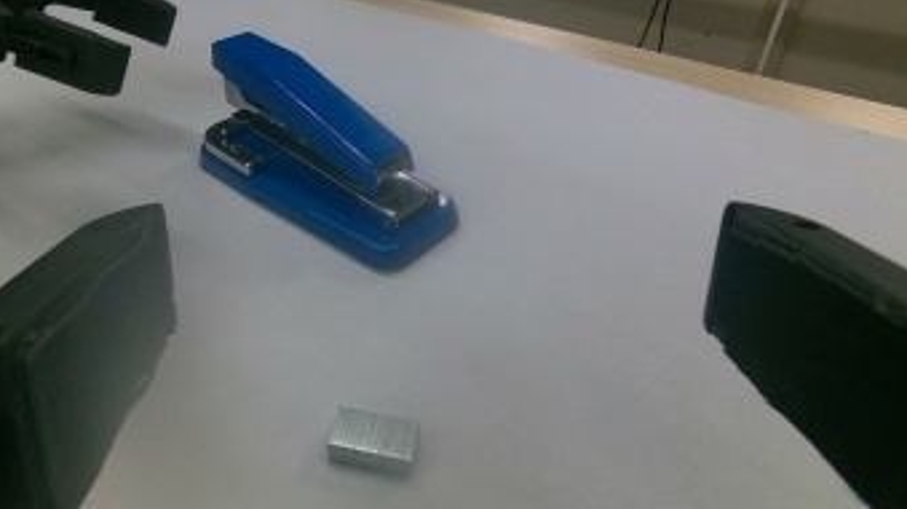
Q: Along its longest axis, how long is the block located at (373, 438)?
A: Roughly 24 millimetres.
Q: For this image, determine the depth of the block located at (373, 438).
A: Roughly 162 millimetres.
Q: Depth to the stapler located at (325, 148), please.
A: The stapler located at (325, 148) sits about 241 millimetres away.
